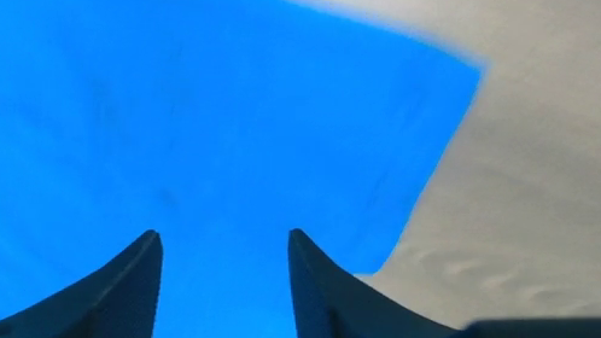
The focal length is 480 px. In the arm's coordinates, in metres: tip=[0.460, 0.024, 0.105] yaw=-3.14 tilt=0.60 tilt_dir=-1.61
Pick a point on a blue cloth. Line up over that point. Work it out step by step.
Blue cloth: pixel (70, 89)
Spot straight below the gripper: (224, 170)
Offset right in the image ≈ -0.070 m
Offset up in the image ≈ 0.040 m
Image right, in the arm's axes = (cos(yaw), sin(yaw)) = (cos(-3.14), sin(-3.14)) = (-1.000, -0.002)
Image up, in the arm's axes = (-sin(yaw), cos(yaw)) = (0.002, -1.000)
Move = offset right * image right + offset up * image up = -0.070 * (-1.000, -0.002) + 0.040 * (0.002, -1.000) = (0.070, -0.040) m
Goal = tip + move = (0.460, 0.024) + (0.070, -0.040) = (0.530, -0.016) m
Length of the move = sqrt(0.070^2 + (-0.040)^2) = 0.081 m
Lined up before the move (within 0.02 m)? 0.081 >= 0.02, so no
